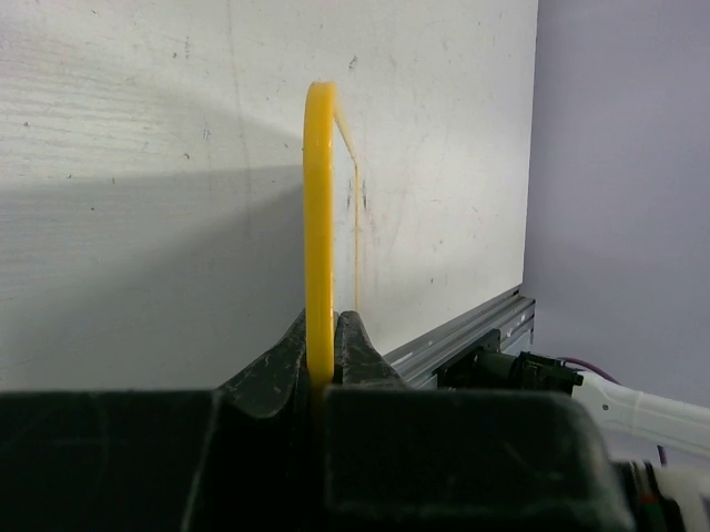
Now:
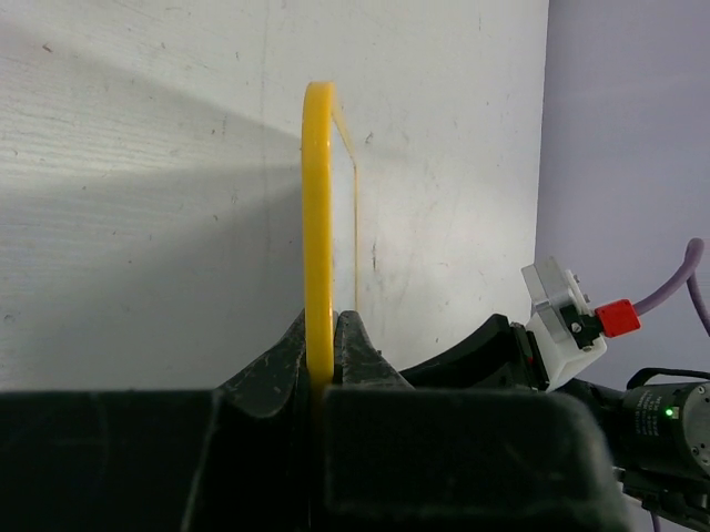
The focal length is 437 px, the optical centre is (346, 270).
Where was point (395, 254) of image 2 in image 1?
[386, 192]
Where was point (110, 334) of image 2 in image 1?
[79, 290]
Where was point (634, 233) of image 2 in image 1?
[630, 161]
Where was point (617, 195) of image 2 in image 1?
[614, 122]
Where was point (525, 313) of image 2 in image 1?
[519, 249]
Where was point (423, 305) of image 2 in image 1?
[416, 245]
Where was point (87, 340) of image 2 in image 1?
[53, 298]
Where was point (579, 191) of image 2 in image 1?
[574, 119]
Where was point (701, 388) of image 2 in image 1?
moved
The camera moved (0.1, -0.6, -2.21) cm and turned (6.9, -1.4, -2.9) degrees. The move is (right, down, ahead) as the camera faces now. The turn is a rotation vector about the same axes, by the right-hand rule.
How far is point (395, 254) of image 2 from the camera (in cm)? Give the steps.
Same point in image 1: (386, 192)
Lens distortion: small
Without the rotation = (386, 192) rotated by (-6.9, 1.4, 2.9) degrees = (399, 248)
Shift in y = 248 - 254 = -6 px, too small to triangulate
Depth ~ 45.2 cm
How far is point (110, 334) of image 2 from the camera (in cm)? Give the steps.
Same point in image 1: (79, 290)
Lens distortion: small
Without the rotation = (79, 290) rotated by (-6.9, 1.4, 2.9) degrees = (89, 329)
Shift in x = 89 - 110 = -21 px
Pixels from centre = 89 - 346 = -257 px
Depth = (focal length * move right - pixels from centre * move ahead) / shift = (437 * 0.1 - (-257) * (-2.21)) / (-21) = (43.7 - 567.97) / (-21) = -524.27 / (-21) = 25.0 cm
